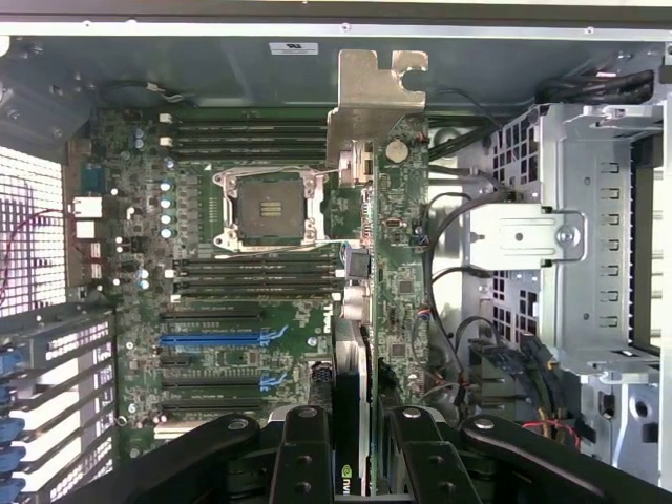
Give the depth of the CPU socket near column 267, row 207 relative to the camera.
37.0 centimetres
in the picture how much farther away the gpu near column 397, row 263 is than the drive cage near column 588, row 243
7.5 centimetres
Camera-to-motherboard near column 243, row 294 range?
37.2 centimetres
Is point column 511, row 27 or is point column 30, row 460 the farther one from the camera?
Point column 30, row 460
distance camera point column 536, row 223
29.9 centimetres
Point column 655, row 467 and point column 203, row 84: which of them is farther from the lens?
Point column 203, row 84
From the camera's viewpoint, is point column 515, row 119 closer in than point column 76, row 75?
No
